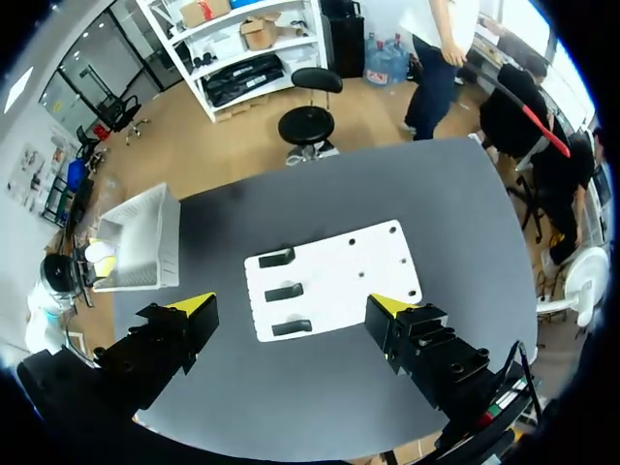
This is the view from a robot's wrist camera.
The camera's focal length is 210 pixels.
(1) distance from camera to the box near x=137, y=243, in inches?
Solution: Approximately 17.9 inches.
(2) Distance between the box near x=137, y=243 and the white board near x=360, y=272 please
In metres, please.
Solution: That's roughly 0.583 metres.
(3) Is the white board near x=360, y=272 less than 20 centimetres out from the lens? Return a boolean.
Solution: False
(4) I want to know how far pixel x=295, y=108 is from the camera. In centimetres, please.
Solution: Pixel x=295, y=108 sits about 109.7 centimetres away.
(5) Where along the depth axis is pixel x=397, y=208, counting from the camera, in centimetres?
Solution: 36.9 centimetres or so.
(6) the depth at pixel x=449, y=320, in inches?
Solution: I'd say 10.8 inches.
